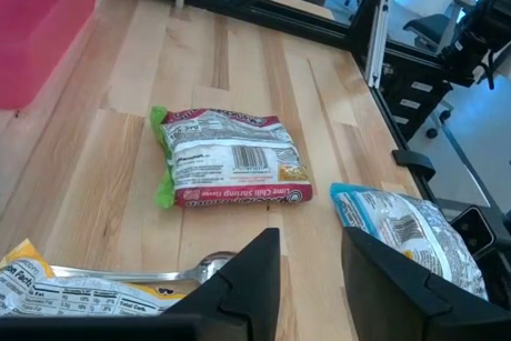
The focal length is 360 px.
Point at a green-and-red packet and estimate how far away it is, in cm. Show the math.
Position in the image: (228, 159)
Endpoints: (165, 158), (297, 153)
Size in the image = sqrt((297 - 165)^2 + (158 - 153)^2) = 132 px
Actual size: about 11.9 cm
Distance = focal length * actual size / size in the image = 360 * 11.9 / 132 = 32.5 cm
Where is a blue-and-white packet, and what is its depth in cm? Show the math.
Position in the image: (413, 232)
Endpoints: (331, 185), (476, 261)
Size in the image = sqrt((476 - 331)^2 + (261 - 185)^2) = 164 px
Actual size: about 14.5 cm
Distance = focal length * actual size / size in the image = 360 * 14.5 / 164 = 31.8 cm
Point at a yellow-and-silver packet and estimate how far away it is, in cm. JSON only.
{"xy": [37, 294], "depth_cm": 18.7}
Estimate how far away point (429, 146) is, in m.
2.257
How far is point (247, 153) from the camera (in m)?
0.312
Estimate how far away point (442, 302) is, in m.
0.063
